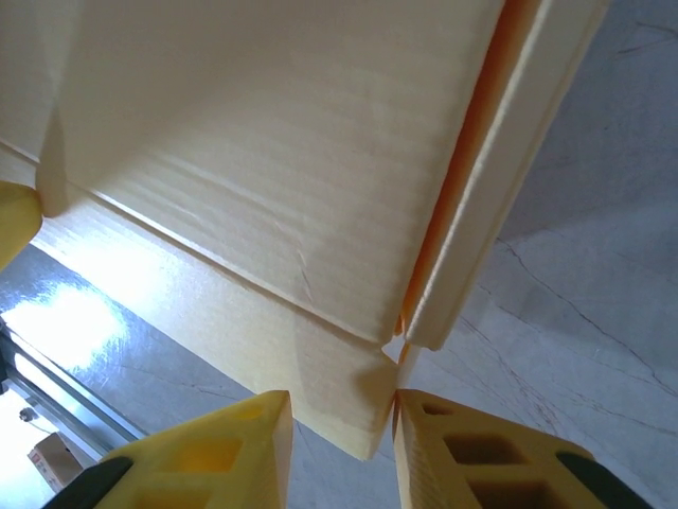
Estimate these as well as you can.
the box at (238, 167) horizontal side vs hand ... left
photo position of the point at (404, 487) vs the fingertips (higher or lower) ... lower
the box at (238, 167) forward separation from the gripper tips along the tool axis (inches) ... 0.5
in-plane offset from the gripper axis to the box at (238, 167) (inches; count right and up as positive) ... [-0.8, 2.1]
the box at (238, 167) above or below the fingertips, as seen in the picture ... above
